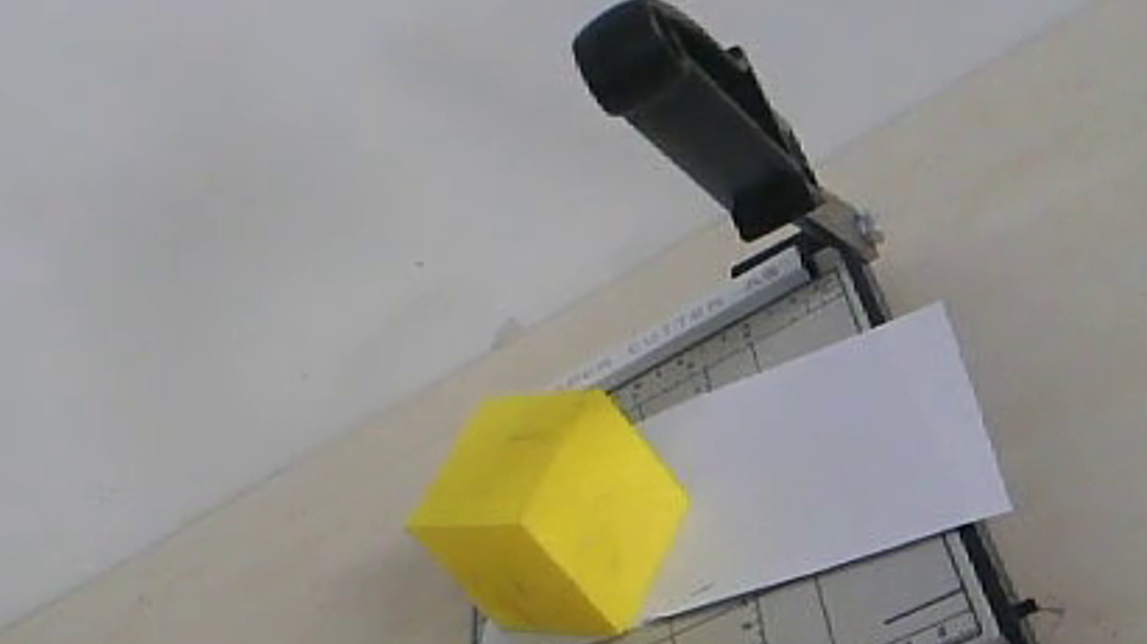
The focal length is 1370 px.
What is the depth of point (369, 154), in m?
0.689
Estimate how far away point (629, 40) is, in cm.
26.4
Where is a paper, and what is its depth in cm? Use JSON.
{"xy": [827, 461], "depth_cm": 45.8}
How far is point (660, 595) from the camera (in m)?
0.462
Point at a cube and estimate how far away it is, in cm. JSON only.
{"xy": [553, 506], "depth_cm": 44.2}
